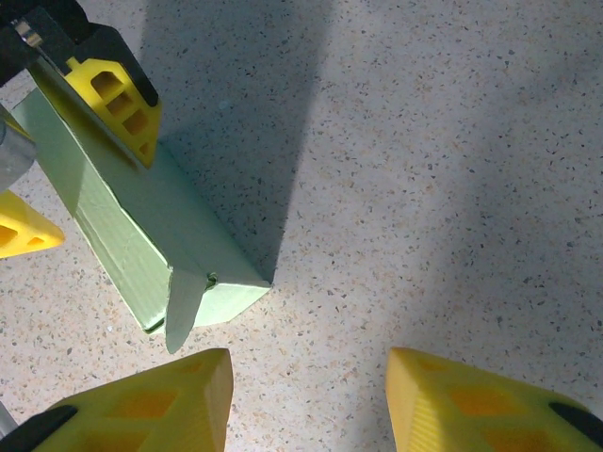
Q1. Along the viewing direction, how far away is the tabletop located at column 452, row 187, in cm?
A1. 25.6 centimeters

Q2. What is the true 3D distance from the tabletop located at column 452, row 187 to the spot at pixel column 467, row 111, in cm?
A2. 5.9 centimeters

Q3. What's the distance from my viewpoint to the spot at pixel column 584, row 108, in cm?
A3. 25.3 centimeters

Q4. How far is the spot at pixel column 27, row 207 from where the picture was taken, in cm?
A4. 17.2 centimeters

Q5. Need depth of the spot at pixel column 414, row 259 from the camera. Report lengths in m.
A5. 0.251 meters

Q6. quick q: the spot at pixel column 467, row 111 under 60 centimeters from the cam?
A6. Yep

